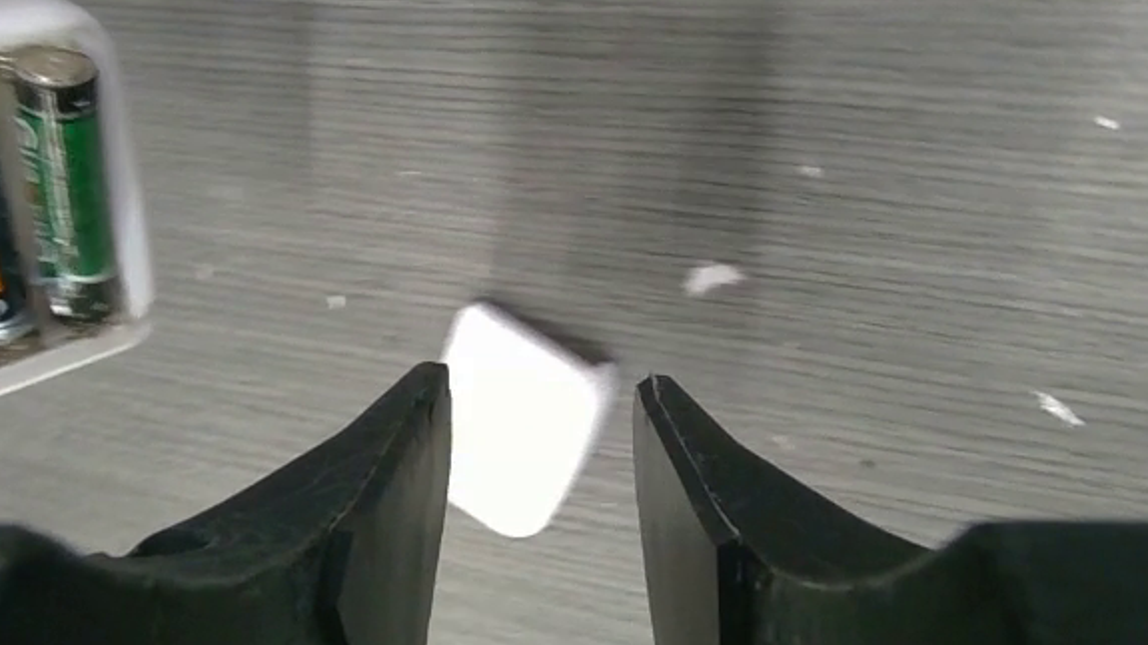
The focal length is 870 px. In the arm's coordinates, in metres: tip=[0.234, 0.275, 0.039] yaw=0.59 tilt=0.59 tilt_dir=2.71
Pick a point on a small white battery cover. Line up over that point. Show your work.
Small white battery cover: at (522, 414)
Spot straight below the gripper: (590, 328)
Offset right in the image ≈ -0.014 m
Offset up in the image ≈ -0.022 m
Image right, in the arm's axes = (cos(yaw), sin(yaw)) = (cos(0.59), sin(0.59)) = (0.831, 0.556)
Image up, in the arm's axes = (-sin(yaw), cos(yaw)) = (-0.556, 0.831)
Move = offset right × image right + offset up × image up = -0.014 × (0.831, 0.556) + (-0.022) × (-0.556, 0.831) = (0.001, -0.026) m
New position = tip + move = (0.234, 0.275) + (0.001, -0.026) = (0.235, 0.249) m
Length of the move = √(0.001² + (-0.026)²) = 0.026 m
Lined up to begin with (within 0.02 m)? 0.026 ≥ 0.02, so no
